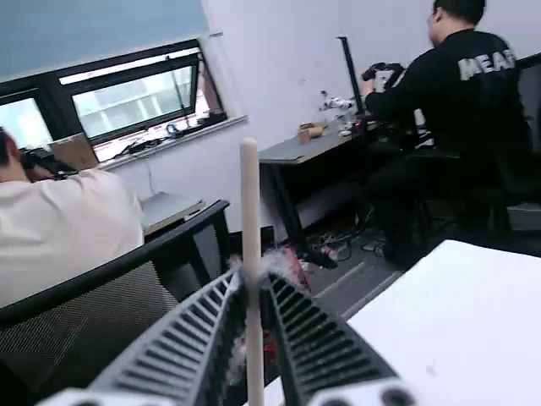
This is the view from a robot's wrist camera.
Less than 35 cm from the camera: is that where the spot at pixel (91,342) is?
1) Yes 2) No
2) No
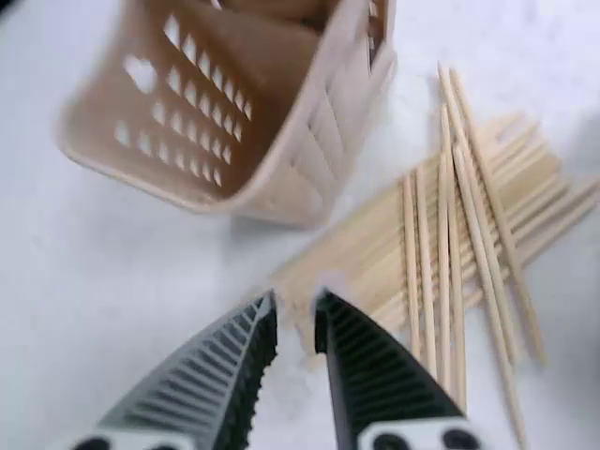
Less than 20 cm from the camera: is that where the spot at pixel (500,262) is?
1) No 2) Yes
1) No
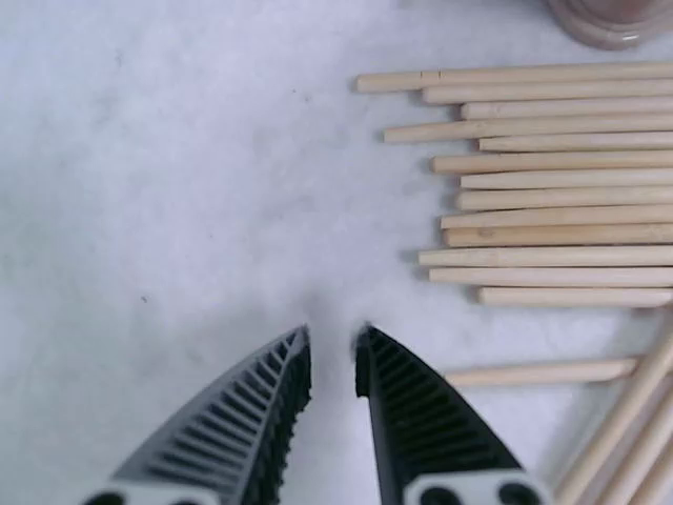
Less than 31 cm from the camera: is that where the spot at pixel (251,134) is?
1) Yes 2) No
1) Yes
